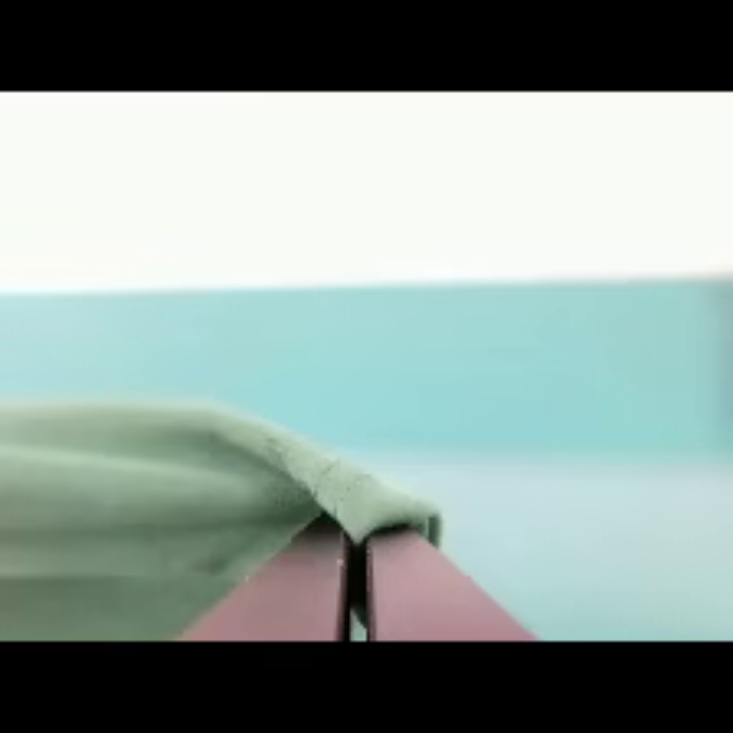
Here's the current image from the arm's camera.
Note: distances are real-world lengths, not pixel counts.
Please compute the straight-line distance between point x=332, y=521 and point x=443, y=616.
Best guess: 4.5 cm.
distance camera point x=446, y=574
Point x=446, y=574 sits about 12.8 cm away.
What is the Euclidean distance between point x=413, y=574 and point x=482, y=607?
My estimate is 1.6 cm.
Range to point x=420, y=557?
13.6 cm from the camera.
